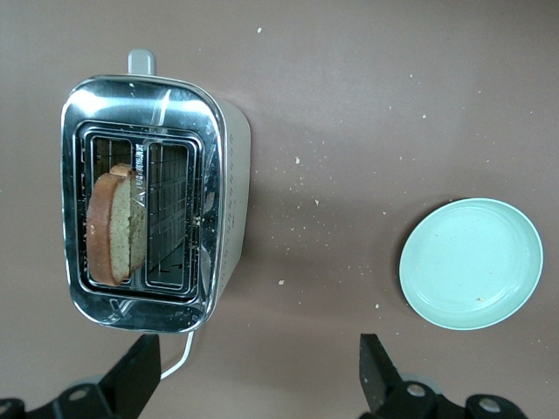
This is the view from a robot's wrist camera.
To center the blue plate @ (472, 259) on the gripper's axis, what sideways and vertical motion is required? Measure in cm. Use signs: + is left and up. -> (-28.9, -3.5)
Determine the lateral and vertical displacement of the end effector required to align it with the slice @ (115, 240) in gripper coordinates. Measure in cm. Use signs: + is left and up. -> (13.0, 2.9)
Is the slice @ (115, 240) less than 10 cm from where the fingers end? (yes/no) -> no
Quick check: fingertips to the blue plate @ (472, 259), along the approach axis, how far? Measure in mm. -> 328
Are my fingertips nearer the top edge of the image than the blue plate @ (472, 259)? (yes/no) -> no
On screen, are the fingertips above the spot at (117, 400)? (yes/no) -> yes
